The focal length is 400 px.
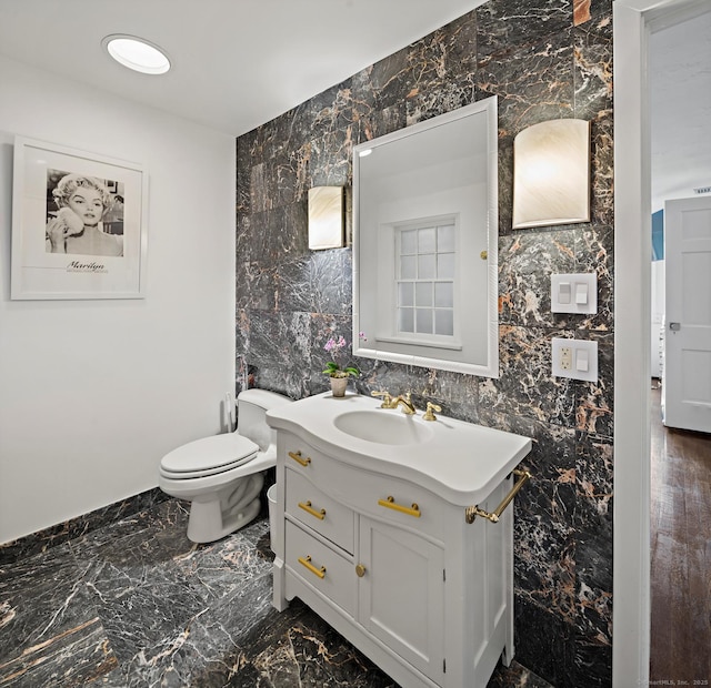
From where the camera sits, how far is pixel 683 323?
12.0ft

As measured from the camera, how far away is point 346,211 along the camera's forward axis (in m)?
2.06

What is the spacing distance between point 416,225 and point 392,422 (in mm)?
856

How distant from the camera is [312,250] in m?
2.27

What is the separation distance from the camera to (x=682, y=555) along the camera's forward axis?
6.61ft

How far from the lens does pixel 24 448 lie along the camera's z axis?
204 centimetres

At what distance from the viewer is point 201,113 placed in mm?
2424

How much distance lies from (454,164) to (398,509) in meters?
1.31

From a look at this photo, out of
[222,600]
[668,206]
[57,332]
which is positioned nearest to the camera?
[222,600]

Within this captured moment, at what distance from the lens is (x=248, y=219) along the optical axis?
271 cm

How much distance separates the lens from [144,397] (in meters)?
2.44

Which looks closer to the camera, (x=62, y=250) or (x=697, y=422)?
(x=62, y=250)

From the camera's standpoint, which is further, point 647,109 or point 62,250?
point 62,250

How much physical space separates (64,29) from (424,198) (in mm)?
1671

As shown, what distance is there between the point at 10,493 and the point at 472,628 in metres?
2.20

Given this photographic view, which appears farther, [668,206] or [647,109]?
[668,206]

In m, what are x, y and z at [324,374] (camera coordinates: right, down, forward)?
(-0.17, 0.17, 2.22)

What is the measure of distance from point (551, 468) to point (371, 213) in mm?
1323

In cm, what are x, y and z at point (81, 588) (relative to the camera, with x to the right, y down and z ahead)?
(-124, 111, 183)

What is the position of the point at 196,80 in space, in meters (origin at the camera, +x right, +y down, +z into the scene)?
(-0.81, -1.35, 2.06)

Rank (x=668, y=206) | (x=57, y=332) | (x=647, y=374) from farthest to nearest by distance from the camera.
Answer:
(x=668, y=206) → (x=57, y=332) → (x=647, y=374)

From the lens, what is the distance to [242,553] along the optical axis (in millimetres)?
2098

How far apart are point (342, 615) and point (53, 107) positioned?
2684 millimetres
